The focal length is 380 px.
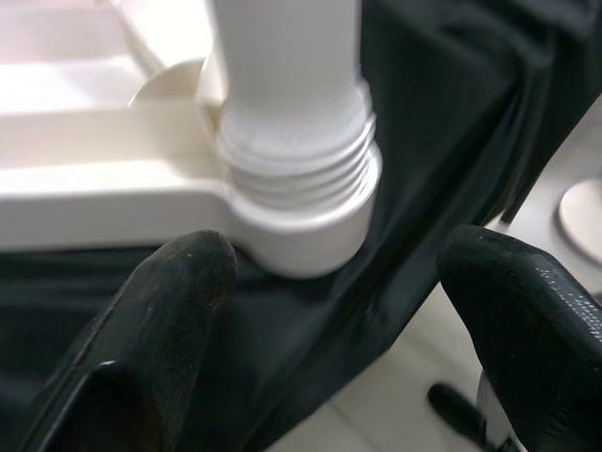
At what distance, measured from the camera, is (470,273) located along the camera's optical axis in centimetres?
8.5

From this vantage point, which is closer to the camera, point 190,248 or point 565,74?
point 190,248

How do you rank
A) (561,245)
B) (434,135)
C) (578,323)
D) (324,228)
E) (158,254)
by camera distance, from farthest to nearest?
(561,245), (434,135), (324,228), (158,254), (578,323)

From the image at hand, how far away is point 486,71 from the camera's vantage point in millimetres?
231

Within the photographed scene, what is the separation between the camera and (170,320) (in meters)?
0.07

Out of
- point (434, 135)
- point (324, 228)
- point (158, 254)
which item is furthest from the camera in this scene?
point (434, 135)

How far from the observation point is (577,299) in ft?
0.20

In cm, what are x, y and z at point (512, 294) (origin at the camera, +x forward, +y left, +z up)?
(7.1, -3.8, -1.3)

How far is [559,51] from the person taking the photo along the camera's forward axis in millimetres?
251

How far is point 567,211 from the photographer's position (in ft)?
2.92

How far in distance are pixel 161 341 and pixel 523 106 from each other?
244 millimetres

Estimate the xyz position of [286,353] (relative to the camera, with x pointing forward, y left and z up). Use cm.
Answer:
(14.6, 0.7, -4.9)

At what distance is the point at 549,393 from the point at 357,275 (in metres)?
0.10

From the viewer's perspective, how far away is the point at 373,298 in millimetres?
167

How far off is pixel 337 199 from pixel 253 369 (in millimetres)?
70

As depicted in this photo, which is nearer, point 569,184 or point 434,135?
point 434,135

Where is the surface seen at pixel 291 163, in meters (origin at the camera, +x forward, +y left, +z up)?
(0.123, 0.004, 0.020)

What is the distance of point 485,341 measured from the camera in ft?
0.26

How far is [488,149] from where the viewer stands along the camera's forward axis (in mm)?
211

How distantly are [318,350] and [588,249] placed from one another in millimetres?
923

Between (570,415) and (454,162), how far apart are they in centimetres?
15.6

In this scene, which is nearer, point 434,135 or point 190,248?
point 190,248

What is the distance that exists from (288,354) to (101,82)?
0.20m
